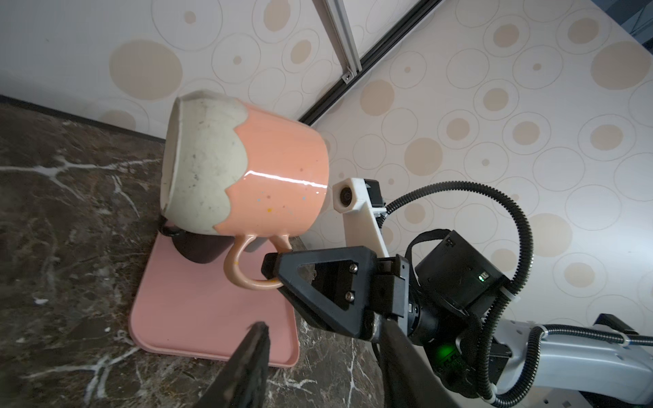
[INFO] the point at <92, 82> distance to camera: 349 mm
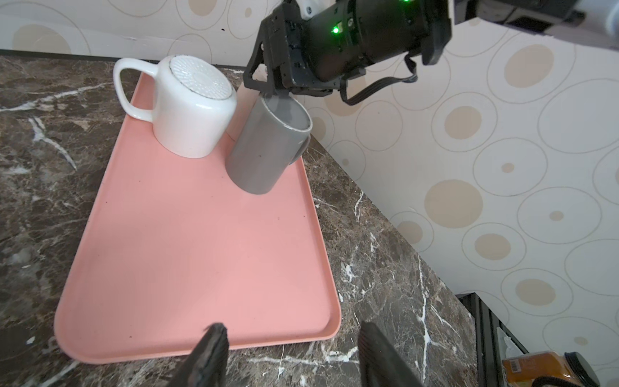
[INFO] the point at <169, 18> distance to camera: 399 mm
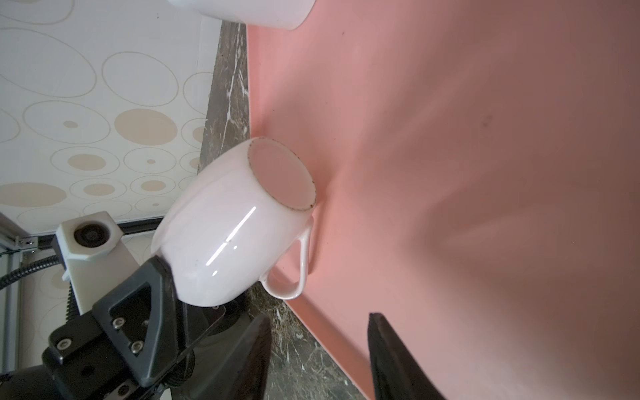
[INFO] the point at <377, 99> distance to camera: 121 mm
